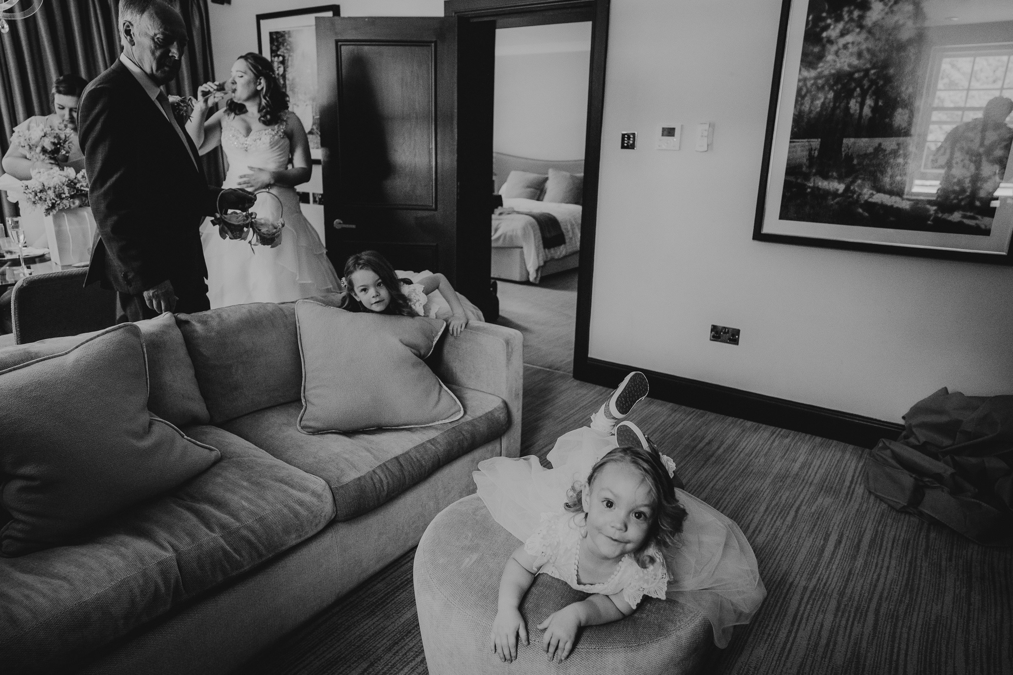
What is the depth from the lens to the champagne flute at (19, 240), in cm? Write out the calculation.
Opposite edges: (13, 216), (25, 277)
Real span parallel to the image plane ≈ 25.2 cm
Span in pixels = √((25 − 13)² + (277 − 216)²) = 62 px
Focal length ≈ 620 px
Depth = focal length × real span / span in pixels = 620 × 25.2 / 62 = 252.0 cm
